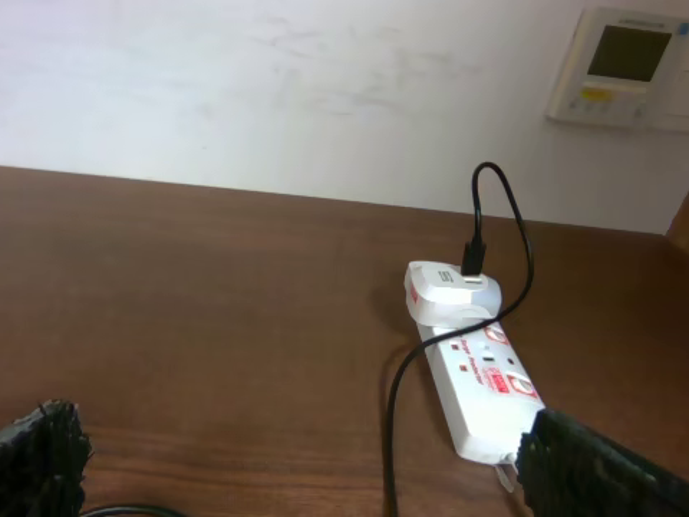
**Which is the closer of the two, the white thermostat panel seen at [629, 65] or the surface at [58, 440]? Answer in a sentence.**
The surface at [58, 440] is in front.

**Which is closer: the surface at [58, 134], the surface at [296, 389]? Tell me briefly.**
the surface at [296, 389]

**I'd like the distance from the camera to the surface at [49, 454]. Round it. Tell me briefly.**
8cm, roughly.

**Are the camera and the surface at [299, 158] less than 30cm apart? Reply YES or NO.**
NO

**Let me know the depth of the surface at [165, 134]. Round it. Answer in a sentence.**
It's 56cm away.

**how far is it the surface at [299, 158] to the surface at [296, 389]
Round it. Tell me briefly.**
About 35cm apart.

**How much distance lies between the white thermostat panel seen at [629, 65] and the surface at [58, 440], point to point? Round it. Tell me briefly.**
Somewhere around 67cm.

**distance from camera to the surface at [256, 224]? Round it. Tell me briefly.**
53cm.

